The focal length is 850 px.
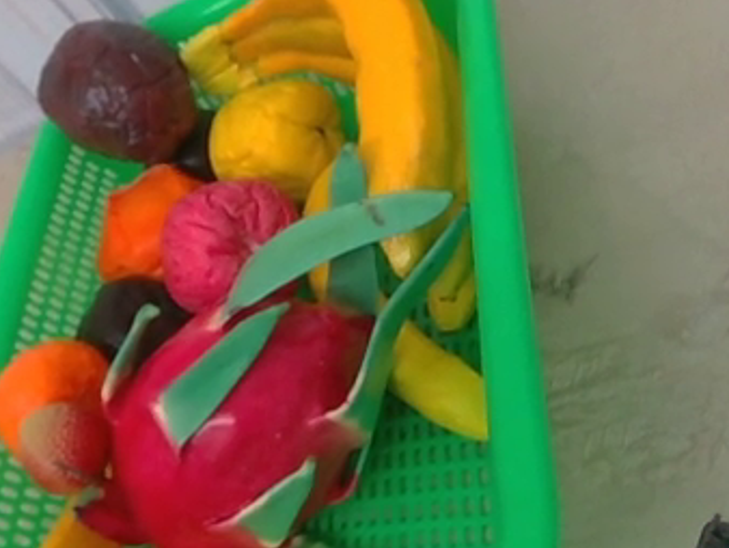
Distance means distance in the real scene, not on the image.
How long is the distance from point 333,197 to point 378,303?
0.157ft

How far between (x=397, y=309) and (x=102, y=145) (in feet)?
0.67

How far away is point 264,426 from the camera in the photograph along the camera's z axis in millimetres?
299

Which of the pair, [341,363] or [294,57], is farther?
[294,57]

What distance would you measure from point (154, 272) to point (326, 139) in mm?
113

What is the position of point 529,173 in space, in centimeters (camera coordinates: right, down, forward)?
(7.8, -4.8, 41.9)

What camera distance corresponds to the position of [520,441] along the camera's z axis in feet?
0.79

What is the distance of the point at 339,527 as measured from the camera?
1.167ft

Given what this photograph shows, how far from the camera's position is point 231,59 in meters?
0.45

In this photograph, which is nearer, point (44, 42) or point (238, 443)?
point (238, 443)

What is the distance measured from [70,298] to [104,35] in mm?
137

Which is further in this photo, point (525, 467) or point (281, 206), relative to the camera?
point (281, 206)

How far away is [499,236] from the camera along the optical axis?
0.923 feet

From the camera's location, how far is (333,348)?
319 mm

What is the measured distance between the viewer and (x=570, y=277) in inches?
14.89

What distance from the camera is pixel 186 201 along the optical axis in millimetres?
375

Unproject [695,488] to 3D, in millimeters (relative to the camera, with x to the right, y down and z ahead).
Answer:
(114, 75, 309)

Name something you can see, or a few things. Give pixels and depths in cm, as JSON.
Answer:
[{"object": "fake fruits", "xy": [229, 411], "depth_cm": 29.7}]
